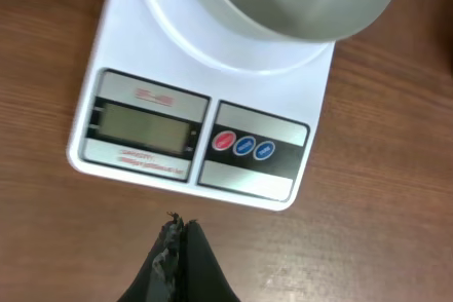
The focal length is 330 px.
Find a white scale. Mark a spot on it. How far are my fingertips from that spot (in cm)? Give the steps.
Where the fingertips would meet: pixel (185, 239), depth ≈ 9.5 cm
White scale: pixel (198, 111), depth ≈ 20.7 cm
Forward = object depth - fingertip depth = 20.7 - 9.5 = 11.2 cm
Right of the fingertips ≈ 0.7 cm
Down from the fingertips ≈ -4.0 cm
Total distance = √(forward² + right² + down²) = √(11.2² + 0.7² + (-4.0)²) = 11.9 cm
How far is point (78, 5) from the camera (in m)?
0.21
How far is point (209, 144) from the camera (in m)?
0.21
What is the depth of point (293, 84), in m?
0.22
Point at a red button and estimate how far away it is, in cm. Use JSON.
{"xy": [225, 138], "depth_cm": 21.3}
